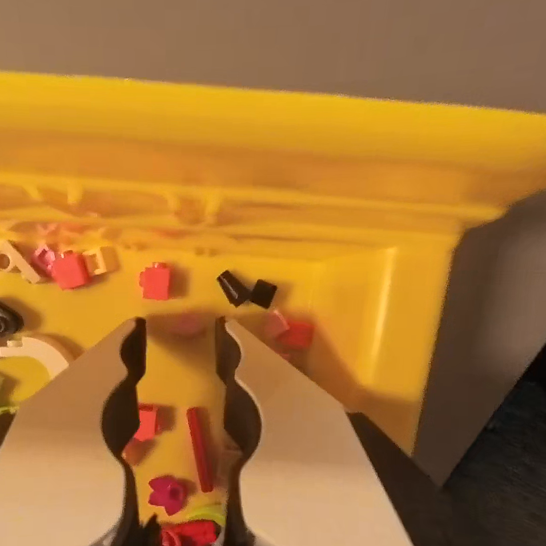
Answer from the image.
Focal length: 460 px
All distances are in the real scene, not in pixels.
Q1. How far do you reckon point (181, 205) is from point (285, 536)? Tell me briefly.
A1. Straight line: 5.7 cm.

Q2. Does point (390, 18) fall at a range of less than 7 cm from the camera?
A2. nope

Q3. Pick the nearer of point (505, 32) and point (332, 179). Tell me briefly.
A3. Point (332, 179) is the nearer one.

Q4. Estimate how far from the lens point (91, 461) is. Tell me briefly.
A4. Depth: 7.3 cm.

